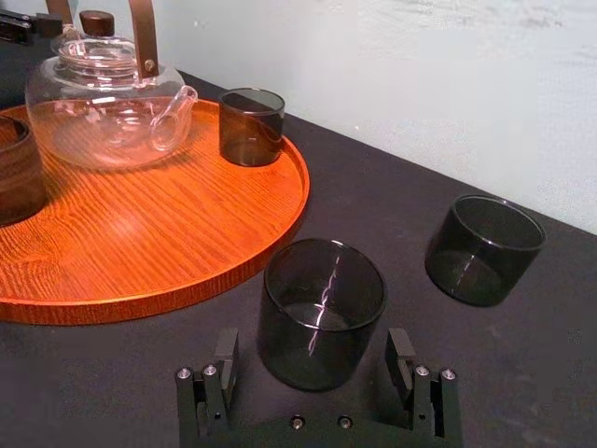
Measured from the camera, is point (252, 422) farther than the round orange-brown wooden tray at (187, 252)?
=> no
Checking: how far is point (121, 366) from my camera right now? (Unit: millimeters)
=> 202mm
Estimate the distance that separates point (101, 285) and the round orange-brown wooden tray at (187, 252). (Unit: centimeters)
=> 6cm
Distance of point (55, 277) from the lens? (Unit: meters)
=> 0.24m
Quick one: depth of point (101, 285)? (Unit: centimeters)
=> 24cm
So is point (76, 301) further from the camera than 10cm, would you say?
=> yes
